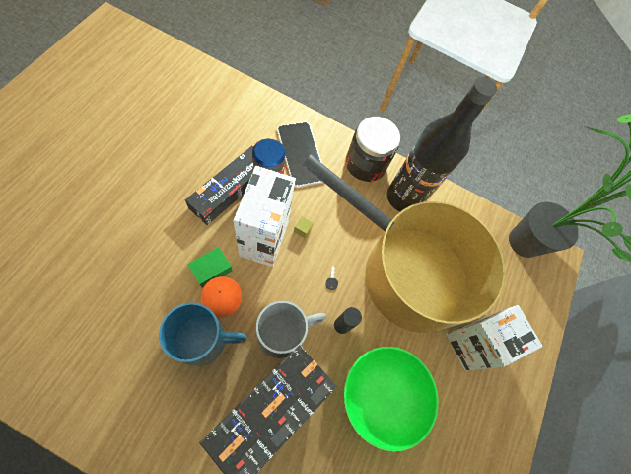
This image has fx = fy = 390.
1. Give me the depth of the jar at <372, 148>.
26.7 inches
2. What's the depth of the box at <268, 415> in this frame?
16.1 inches
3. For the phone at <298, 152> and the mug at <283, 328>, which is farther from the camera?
The phone
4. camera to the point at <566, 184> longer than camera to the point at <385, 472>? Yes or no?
Yes
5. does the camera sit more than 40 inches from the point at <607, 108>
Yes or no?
Yes
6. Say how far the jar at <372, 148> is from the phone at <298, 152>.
6.3 inches
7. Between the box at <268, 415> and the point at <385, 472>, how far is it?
11.3 inches
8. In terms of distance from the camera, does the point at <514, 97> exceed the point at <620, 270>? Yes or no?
Yes
